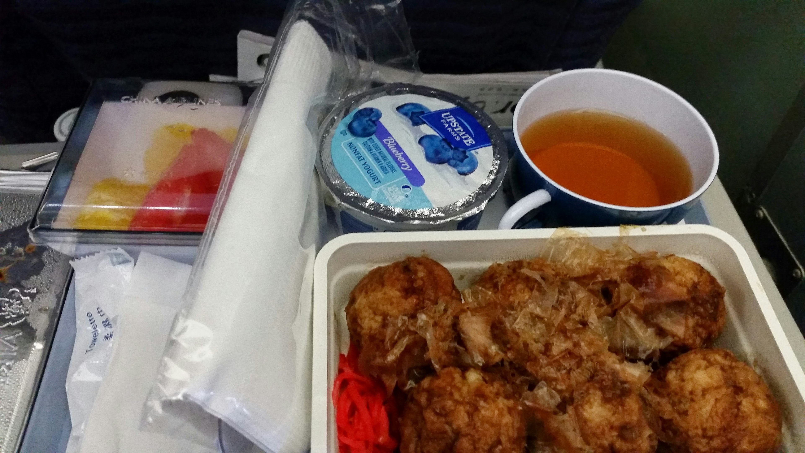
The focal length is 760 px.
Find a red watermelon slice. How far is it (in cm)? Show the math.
Location: (186, 187)
Opposite edges: (154, 231), (221, 138)
Size in the image = √((221 − 154)² + (231 − 138)²) = 115 px
Actual size ≈ 4.8 cm
Depth = focal length × actual size ÷ size in the image = 760 × 4.8 ÷ 115 = 31.7 cm
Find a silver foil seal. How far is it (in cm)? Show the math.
Location: (410, 214)
Opposite edges: (318, 154), (505, 173)
Size in the image = √((505 − 318)² + (173 − 154)²) = 188 px
Actual size ≈ 7.3 cm
Depth = focal length × actual size ÷ size in the image = 760 × 7.3 ÷ 188 = 29.5 cm
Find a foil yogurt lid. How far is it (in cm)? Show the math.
Location: (411, 155)
Opposite edges: (320, 145), (505, 164)
Size in the image = √((505 − 320)² + (164 − 145)²) = 186 px
Actual size ≈ 7.4 cm
Depth = focal length × actual size ÷ size in the image = 760 × 7.4 ÷ 186 = 30.2 cm
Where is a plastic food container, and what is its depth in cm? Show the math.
Location: (141, 163)
Opposite edges: (38, 242), (247, 85)
Size in the image = √((247 − 38)² + (242 − 85)²) = 261 px
Actual size ≈ 11.2 cm
Depth = focal length × actual size ÷ size in the image = 760 × 11.2 ÷ 261 = 32.6 cm
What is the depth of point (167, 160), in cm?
33.1
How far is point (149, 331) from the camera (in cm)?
29.7
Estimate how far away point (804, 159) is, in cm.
36.9
